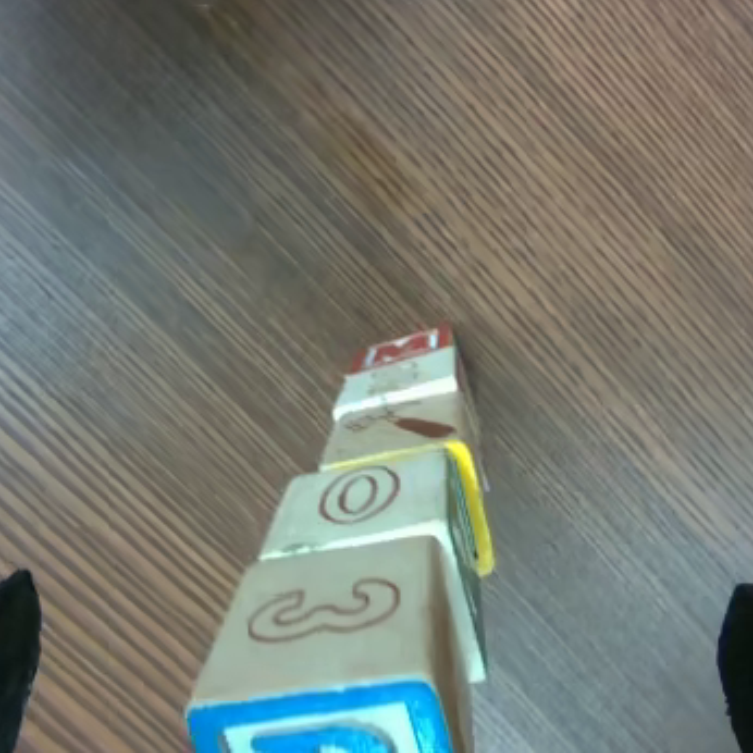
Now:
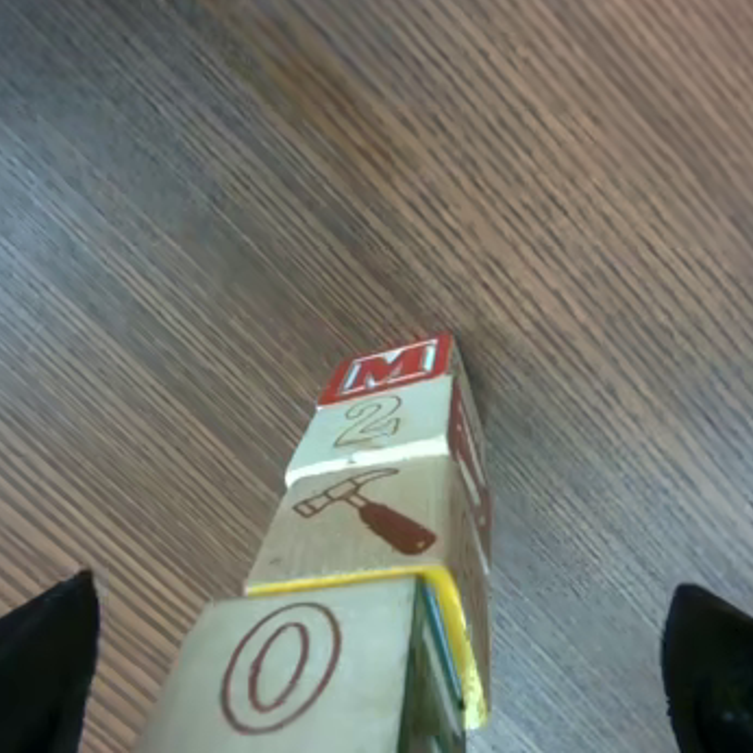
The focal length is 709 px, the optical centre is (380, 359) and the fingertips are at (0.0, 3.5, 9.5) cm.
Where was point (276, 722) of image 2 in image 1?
[362, 517]
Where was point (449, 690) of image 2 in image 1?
[469, 538]
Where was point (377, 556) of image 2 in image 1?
[413, 441]
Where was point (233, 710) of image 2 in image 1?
[330, 515]
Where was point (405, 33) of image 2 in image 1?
[412, 91]
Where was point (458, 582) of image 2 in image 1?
[472, 457]
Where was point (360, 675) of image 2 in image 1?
[416, 491]
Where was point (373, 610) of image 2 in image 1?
[418, 464]
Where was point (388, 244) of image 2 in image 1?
[398, 254]
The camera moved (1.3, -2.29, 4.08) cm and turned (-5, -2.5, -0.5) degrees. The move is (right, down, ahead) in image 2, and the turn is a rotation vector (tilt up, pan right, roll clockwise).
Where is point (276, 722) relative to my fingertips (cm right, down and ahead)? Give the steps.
Match in image 1: (362, 517)
Lens distortion: small
Without the rotation = (362, 517) rotated by (5, 2.5, 0.5) degrees = (392, 453)
Disparity in y = 453 - 722 = -269 px
Pixels from centre = 453 - 359 = 94 px
Depth = (focal length × move down - pixels from centre × move ahead) / disparity = (709 × (-2.29) - 94 × 4.08) / (-269) = (-1623.61 - 383.52) / (-269) = -2007.13 / (-269) = 7.5 cm
Right of the camera = (x - centre x) × depth / focal length = (276 - 380) × 7.5 / 709 = -1.1 cm
Down from the camera = (y - centre y) × depth / focal length = (722 - 359) × 7.5 / 709 = 3.8 cm
From the fingertips = (right, down, depth) - fingertips = (-1.1, 3.8, 7.5) - (0.0, 3.5, 9.5) = (-1.1, 0.3, -2.0) cm
Between the fingers? yes
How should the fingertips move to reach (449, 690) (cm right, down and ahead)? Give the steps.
Match in image 1: (469, 538)
Lens distortion: small
Without the rotation = (469, 538) rotated by (5, 2.5, 0.5) degrees = (497, 475)
Disparity in y = 475 - 690 = -215 px
Pixels from centre = 475 - 359 = 116 px
Depth = (focal length × move down - pixels from centre × move ahead) / disparity = (709 × (-2.29) - 116 × 4.08) / (-215) = (-1623.61 - 473.28) / (-215) = -2096.89 / (-215) = 9.8 cm
Right of the camera = (x - centre x) × depth / focal length = (449 - 380) × 9.8 / 709 = 1.0 cm
Down from the camera = (y - centre y) × depth / focal length = (690 - 359) × 9.8 / 709 = 4.6 cm
From the fingertips = (right, down, depth) - fingertips = (1.0, 4.6, 9.8) - (0.0, 3.5, 9.5) = (1.0, 1.1, 0.3) cm
Between the fingers? maybe
